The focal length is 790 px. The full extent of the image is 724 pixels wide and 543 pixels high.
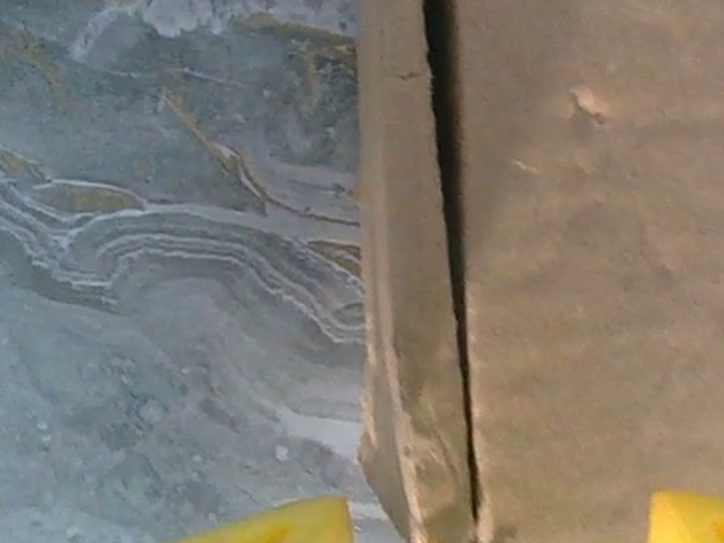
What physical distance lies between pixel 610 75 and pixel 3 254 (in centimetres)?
11.2

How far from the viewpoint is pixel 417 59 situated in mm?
133

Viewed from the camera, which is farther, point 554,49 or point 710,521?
point 554,49

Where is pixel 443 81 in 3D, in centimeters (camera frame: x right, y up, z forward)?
(1.4, 3.3, 13.5)

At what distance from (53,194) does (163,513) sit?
0.197ft

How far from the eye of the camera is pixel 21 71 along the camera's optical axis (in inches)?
5.67

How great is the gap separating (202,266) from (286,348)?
2.1cm

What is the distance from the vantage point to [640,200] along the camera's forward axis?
14.3 centimetres

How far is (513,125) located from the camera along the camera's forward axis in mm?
137

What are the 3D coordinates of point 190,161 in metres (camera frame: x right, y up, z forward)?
(-0.030, 0.020, 0.148)

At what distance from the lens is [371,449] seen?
150 millimetres

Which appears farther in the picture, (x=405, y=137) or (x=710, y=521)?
(x=405, y=137)

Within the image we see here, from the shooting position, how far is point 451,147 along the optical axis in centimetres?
13.6

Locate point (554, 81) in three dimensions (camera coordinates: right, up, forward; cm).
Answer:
(3.4, 3.4, 13.8)

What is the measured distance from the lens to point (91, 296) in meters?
0.147

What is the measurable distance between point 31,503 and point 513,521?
0.278 feet

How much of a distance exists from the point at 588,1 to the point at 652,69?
0.059 ft

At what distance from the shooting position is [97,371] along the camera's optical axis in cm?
14.8

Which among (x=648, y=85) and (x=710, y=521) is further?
(x=648, y=85)

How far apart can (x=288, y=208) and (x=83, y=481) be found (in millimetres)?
60

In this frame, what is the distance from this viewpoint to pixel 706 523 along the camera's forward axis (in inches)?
2.99
